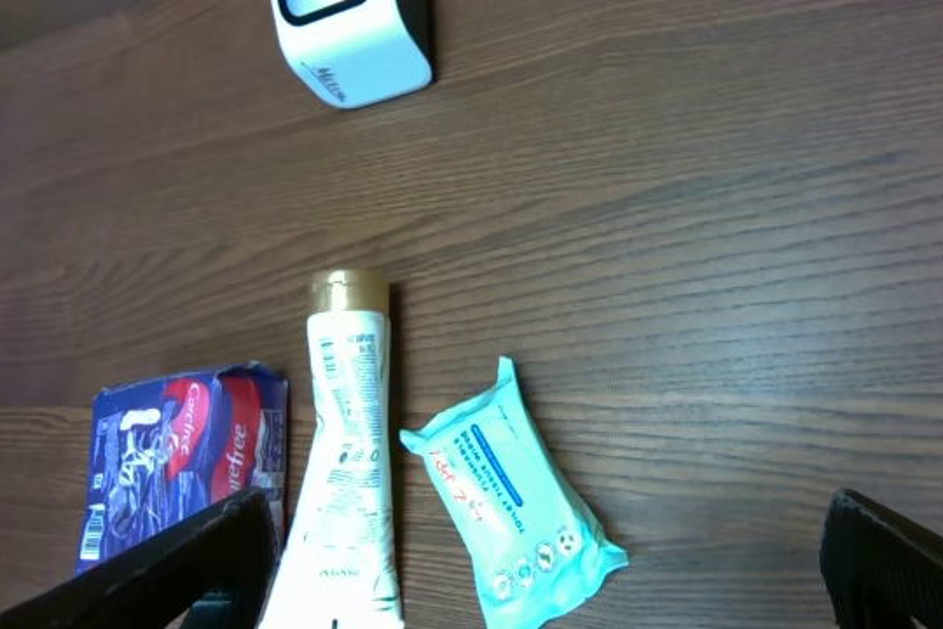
**Going sideways from the right border of the picture to the pale green printed packet at x=543, y=552, would the path cross the white scanner's horizontal position?**
no

**If the box drawn around the purple pack is expanded until it covers the pale green printed packet at x=543, y=552 too, which vertical edge of the box stays where it was, the right or left one?**
left

**Would the NumPy slice img[:, img.shape[1] // 2:] include the purple pack?**
no

